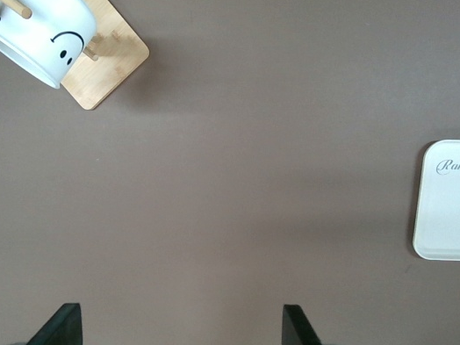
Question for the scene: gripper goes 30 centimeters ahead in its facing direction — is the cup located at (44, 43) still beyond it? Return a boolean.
False
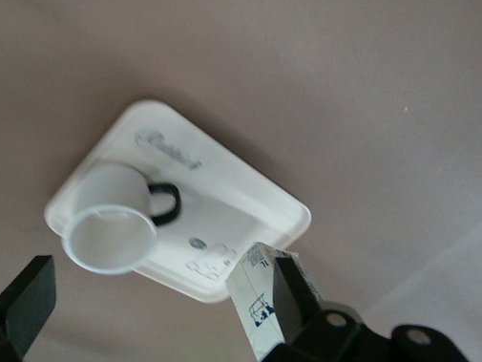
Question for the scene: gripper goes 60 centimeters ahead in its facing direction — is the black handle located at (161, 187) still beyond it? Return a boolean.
False
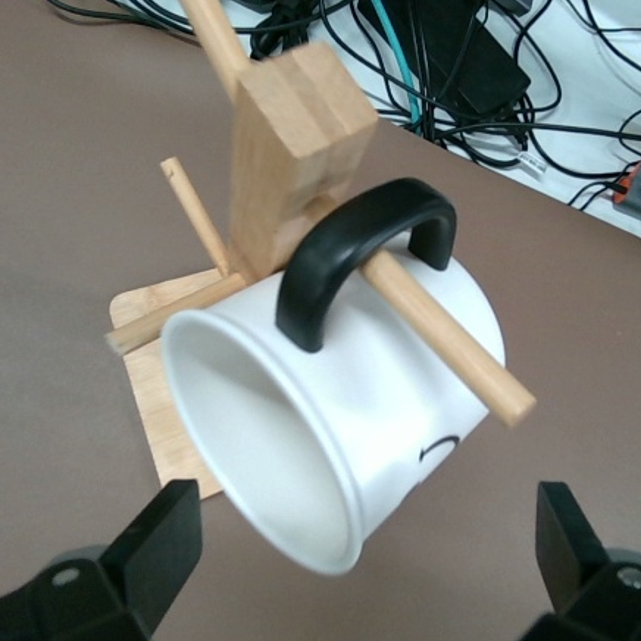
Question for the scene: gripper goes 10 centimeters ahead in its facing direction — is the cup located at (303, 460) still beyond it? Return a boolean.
False
